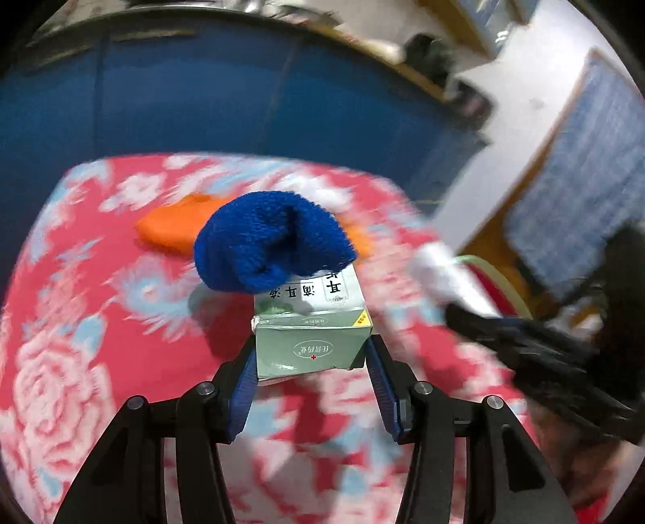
Q1. Find the distance between pixel x=206, y=296 and pixel x=162, y=365. (Unit: m) A rough figure will do.
A1. 0.07

Q2. Pixel x=133, y=139 vs pixel x=206, y=296, which is nearer the lens?
A2. pixel x=206, y=296

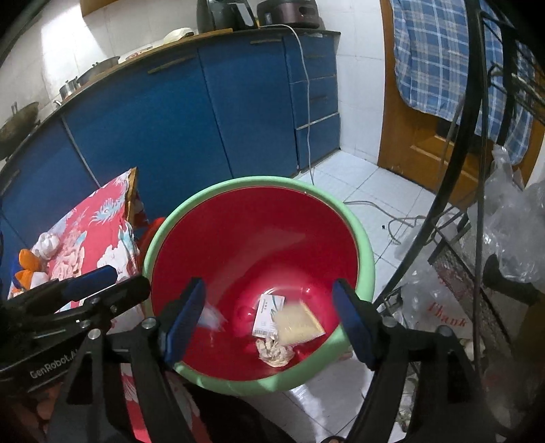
Q3. Find the distance between pixel x=166, y=212 and pixel x=195, y=174. (Unit: m) A rough figure will do.
A3. 0.18

Q4. Pixel x=130, y=153 vs pixel x=195, y=174, which is nearer the lens?
A4. pixel x=130, y=153

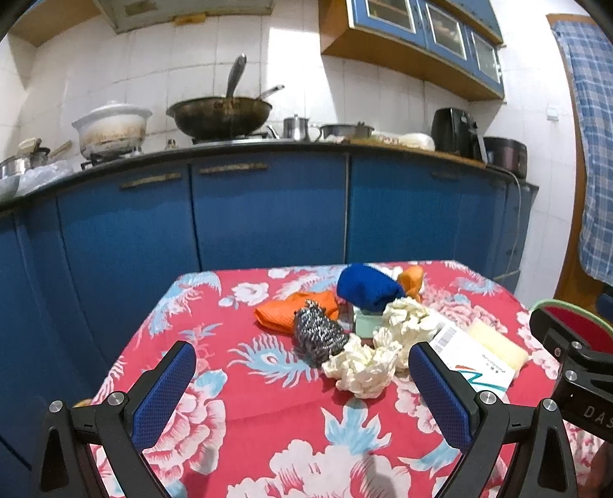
Q5. Find the distance between pixel x=192, y=421 and pixel x=445, y=285. (Unit: m) A rough figure will do.
A5. 0.40

Q6. Pixel x=464, y=234 vs pixel x=445, y=285, which is nearer the lens?
A6. pixel x=445, y=285

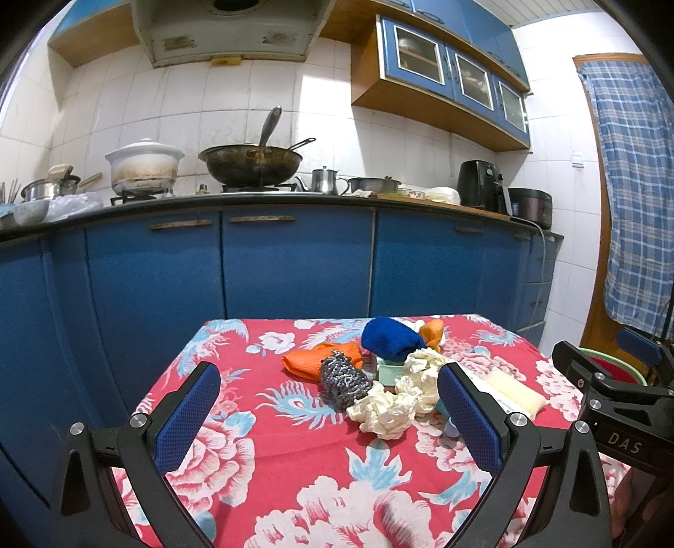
Q7. Find the distance between pixel x=426, y=358 and pixel x=451, y=483. (Unit: m) A rough figure will do.
A7. 0.12

Q8. Pixel x=163, y=210 vs pixel x=451, y=483, which is nearer the lens?
A8. pixel x=451, y=483

